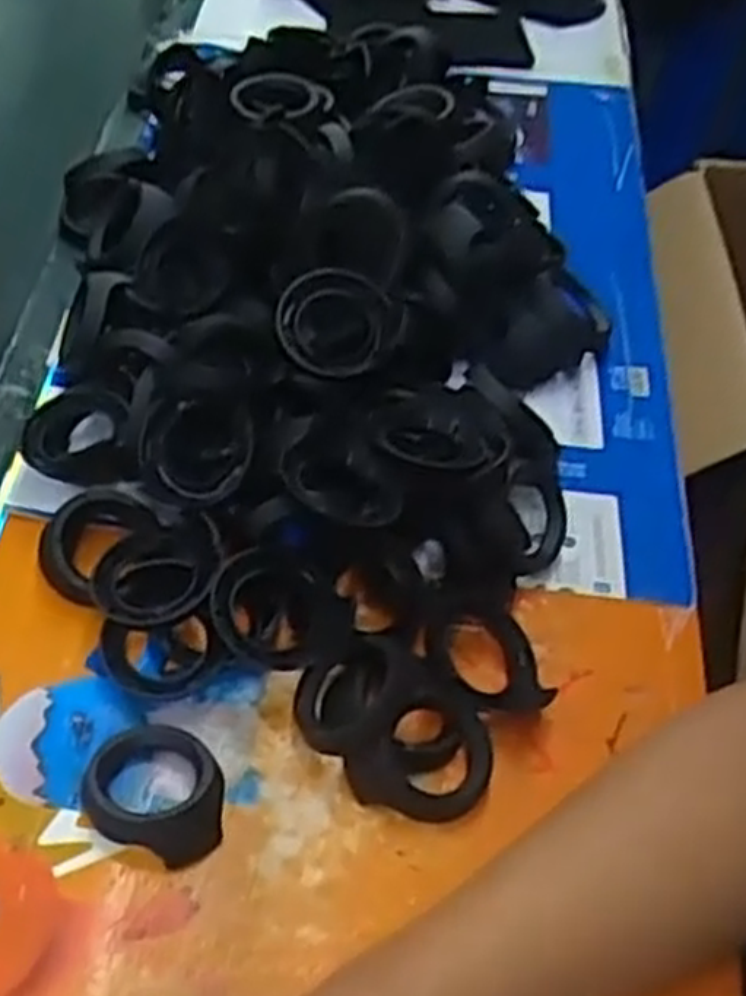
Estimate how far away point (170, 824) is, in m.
0.478
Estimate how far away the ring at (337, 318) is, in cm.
59.4
